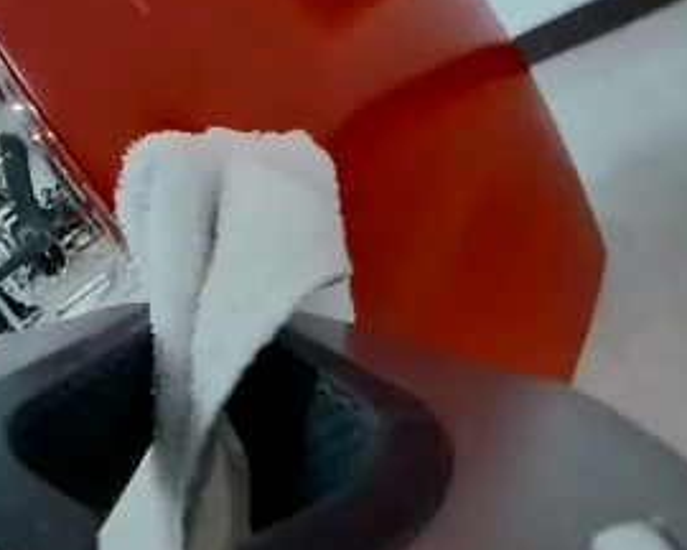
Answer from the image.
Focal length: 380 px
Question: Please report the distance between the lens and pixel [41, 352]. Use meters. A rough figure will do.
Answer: Looks like 0.07 meters.

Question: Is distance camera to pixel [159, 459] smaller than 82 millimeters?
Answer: no

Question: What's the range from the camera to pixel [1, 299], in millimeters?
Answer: Approximately 1449 millimeters.

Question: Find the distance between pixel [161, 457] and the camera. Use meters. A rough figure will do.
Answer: It's roughly 0.11 meters from the lens.

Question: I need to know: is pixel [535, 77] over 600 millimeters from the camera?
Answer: yes

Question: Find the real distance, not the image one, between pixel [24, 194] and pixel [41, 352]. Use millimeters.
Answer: They're about 2039 millimeters apart.

